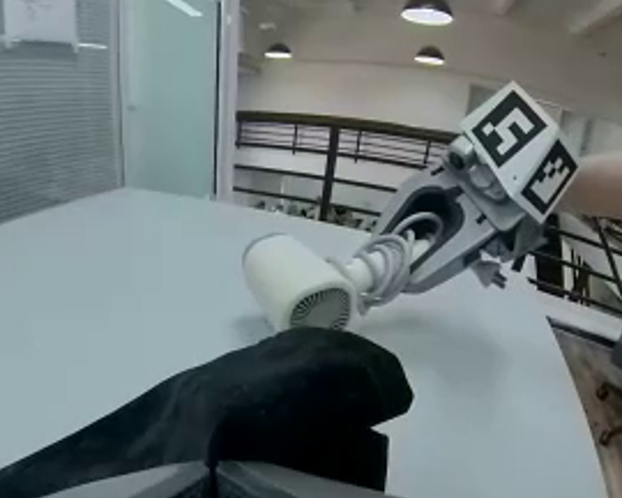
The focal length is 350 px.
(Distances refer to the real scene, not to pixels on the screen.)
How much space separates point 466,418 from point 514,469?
0.189 feet

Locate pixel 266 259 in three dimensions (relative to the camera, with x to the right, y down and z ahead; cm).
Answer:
(-4.1, 0.9, 31.9)

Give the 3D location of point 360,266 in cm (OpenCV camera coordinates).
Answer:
(4.5, 1.5, 32.2)

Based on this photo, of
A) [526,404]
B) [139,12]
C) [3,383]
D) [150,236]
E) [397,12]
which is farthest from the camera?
[397,12]

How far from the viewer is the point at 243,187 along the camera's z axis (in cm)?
258.0

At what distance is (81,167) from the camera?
1.214 meters

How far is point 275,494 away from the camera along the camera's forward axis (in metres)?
0.077

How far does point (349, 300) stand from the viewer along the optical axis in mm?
306

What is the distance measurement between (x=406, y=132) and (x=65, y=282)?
2150 mm

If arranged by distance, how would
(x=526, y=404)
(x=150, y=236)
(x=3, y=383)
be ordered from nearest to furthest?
(x=3, y=383) → (x=526, y=404) → (x=150, y=236)

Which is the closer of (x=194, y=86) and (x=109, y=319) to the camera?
(x=109, y=319)

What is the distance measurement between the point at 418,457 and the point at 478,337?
21.1 cm

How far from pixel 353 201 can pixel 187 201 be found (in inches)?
76.08

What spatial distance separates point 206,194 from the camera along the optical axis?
2.264m

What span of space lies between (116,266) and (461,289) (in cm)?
51.3

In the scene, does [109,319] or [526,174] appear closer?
[526,174]

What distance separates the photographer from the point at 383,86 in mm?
5131

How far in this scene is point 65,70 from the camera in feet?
3.400

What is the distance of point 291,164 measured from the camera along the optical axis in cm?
269.6

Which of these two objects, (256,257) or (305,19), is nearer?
(256,257)

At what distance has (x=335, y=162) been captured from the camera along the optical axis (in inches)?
90.17

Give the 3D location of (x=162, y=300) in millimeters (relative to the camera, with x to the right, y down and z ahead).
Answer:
(-171, 59, 375)

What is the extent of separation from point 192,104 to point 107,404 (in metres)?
2.050
